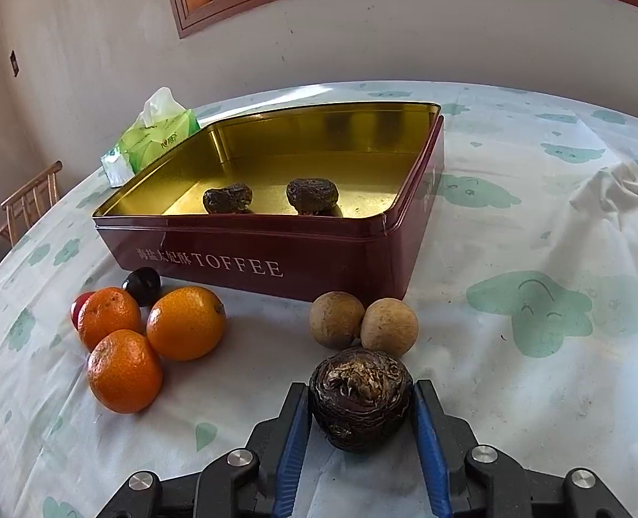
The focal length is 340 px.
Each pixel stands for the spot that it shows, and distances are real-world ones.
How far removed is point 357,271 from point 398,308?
0.03 m

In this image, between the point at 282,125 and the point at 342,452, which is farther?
the point at 282,125

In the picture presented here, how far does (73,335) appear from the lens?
0.657 ft

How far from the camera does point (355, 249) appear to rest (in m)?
0.14

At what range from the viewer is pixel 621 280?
0.424 ft

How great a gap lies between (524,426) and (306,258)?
114 millimetres

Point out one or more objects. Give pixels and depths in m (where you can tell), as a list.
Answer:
- dark water chestnut (360, 404)
- dark plum (143, 285): 0.193 m
- red tomato (78, 304)
- wooden chair (30, 202)
- tin (275, 257): 0.159 m

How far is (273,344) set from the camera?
6.06 inches

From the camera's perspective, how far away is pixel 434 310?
0.475 feet

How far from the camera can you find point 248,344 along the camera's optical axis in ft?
0.52

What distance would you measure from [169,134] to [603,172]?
1.632 ft

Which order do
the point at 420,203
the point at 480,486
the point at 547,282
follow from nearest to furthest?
1. the point at 480,486
2. the point at 547,282
3. the point at 420,203

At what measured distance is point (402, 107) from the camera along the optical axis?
0.25m

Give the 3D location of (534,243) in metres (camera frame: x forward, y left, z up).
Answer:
(0.163, -0.119, 0.012)

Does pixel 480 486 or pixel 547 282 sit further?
pixel 547 282

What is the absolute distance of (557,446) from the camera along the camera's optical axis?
8.5 centimetres

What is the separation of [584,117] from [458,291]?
404 millimetres

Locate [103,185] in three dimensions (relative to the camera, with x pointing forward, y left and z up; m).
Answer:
(0.481, 0.364, 0.134)
